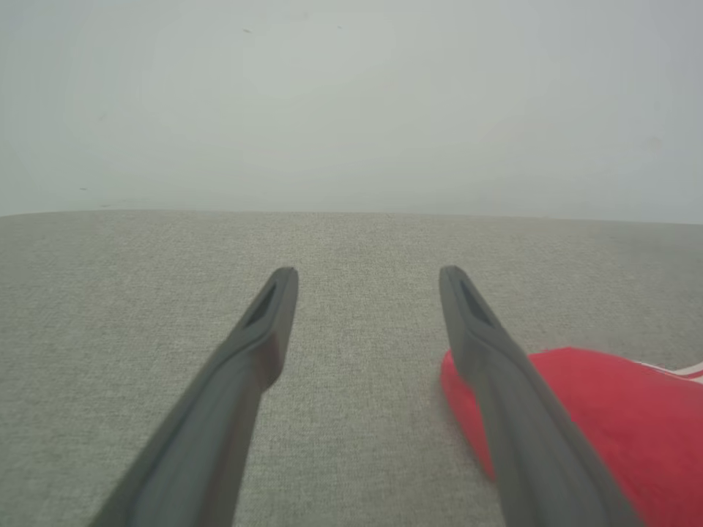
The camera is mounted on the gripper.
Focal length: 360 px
### Find the real distance, not the image one, between the pale wall at <384, 109> and the point at <354, 460>. Round it.
0.47 m.

### Between the pale wall at <384, 109> and the point at <43, 404>, which is at greater depth?
The pale wall at <384, 109>.

### the depth at the point at <354, 460>? Round it.
0.17 m.

### Distance of the point at <495, 330> from camera < 0.17 m?
Yes.

### Tell which is farther away: the point at <566, 80> or the point at <241, 276>.
The point at <566, 80>.

### Which is further into the scene, the point at <175, 310> or the point at <456, 107>?
The point at <456, 107>.

